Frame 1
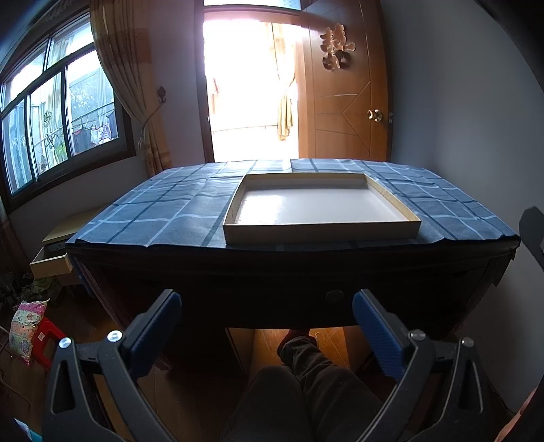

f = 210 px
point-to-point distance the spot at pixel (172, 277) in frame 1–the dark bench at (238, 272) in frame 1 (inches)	5.1
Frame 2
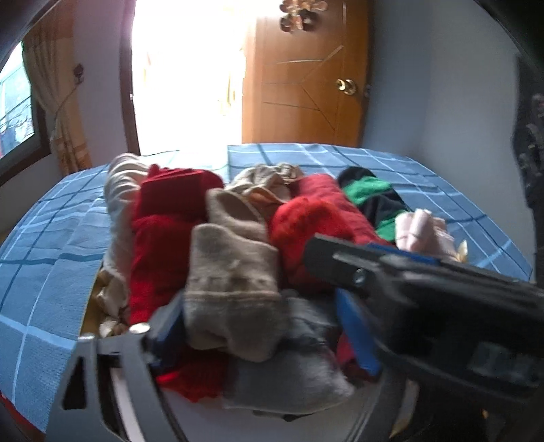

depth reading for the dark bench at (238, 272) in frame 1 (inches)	12.7
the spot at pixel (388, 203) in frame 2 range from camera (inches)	7.6
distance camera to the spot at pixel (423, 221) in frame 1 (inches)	13.1
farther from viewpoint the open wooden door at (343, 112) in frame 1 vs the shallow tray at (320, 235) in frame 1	open wooden door
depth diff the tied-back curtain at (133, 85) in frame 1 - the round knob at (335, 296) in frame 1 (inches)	24.8
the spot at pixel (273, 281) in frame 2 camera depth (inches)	3.8
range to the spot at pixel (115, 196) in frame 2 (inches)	5.8
